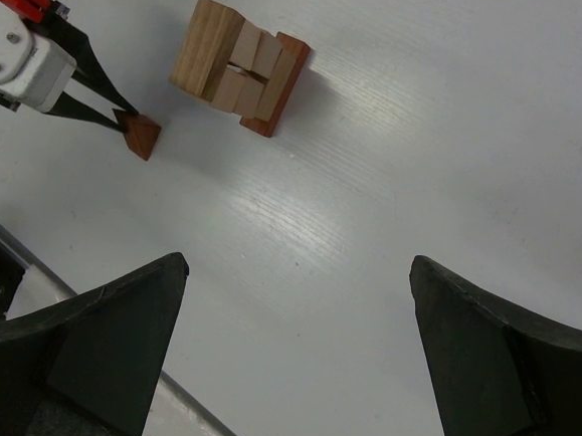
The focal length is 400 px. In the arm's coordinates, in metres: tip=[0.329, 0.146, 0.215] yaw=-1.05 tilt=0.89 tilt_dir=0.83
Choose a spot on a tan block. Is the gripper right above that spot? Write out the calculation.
Tan block: pixel (216, 24)
Spot straight below the gripper: (391, 225)
Offset right in the image ≈ -0.090 m
Offset up in the image ≈ 0.135 m
Image right, in the arm's axes = (cos(yaw), sin(yaw)) = (cos(-1.05), sin(-1.05)) = (0.498, -0.867)
Image up, in the arm's axes = (-sin(yaw), cos(yaw)) = (0.867, 0.498)
Move = offset right × image right + offset up × image up = -0.090 × (0.498, -0.867) + 0.135 × (0.867, 0.498) = (0.072, 0.145) m
New position = tip + move = (0.329, 0.146) + (0.072, 0.145) = (0.401, 0.291) m
Distance to move = √(0.072² + 0.145²) = 0.162 m
Lined up (within 0.02 m)? 0.162 ≥ 0.02, so no
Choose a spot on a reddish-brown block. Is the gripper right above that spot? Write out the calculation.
Reddish-brown block: pixel (143, 131)
Spot straight below the gripper: (391, 225)
Offset right in the image ≈ -0.248 m
Offset up in the image ≈ 0.092 m
Image right, in the arm's axes = (cos(yaw), sin(yaw)) = (cos(-1.05), sin(-1.05)) = (0.498, -0.867)
Image up, in the arm's axes = (-sin(yaw), cos(yaw)) = (0.867, 0.498)
Move = offset right × image right + offset up × image up = -0.248 × (0.498, -0.867) + 0.092 × (0.867, 0.498) = (-0.044, 0.261) m
New position = tip + move = (0.329, 0.146) + (-0.044, 0.261) = (0.285, 0.407) m
Distance to move = √((-0.044)² + 0.261²) = 0.265 m
Lined up (within 0.02 m)? 0.265 ≥ 0.02, so no
